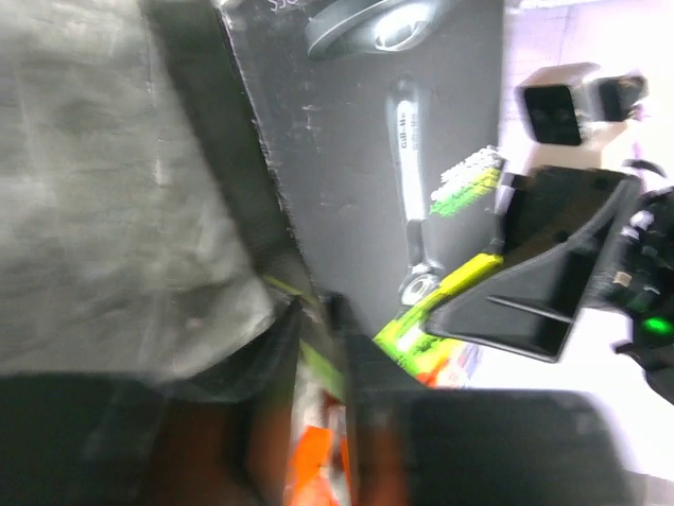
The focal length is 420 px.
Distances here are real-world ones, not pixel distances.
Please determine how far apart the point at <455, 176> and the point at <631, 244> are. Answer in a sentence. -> Going straight from the point at <455, 176> to the point at <631, 244> covers 16.7 centimeters.
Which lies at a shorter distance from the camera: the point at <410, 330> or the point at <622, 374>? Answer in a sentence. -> Comparing the point at <410, 330> and the point at <622, 374>, the smaller distance from the camera belongs to the point at <410, 330>.
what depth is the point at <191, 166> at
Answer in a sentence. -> The camera is separated from the point at <191, 166> by 13.7 centimeters.
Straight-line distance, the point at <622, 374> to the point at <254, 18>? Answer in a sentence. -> A straight line from the point at <622, 374> to the point at <254, 18> would be 77.6 centimeters long.
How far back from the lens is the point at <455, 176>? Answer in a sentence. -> The camera sees the point at <455, 176> at a depth of 16.1 centimeters.
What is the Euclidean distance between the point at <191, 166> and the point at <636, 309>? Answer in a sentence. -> Taking depth into account, the point at <191, 166> and the point at <636, 309> are 28.6 centimeters apart.
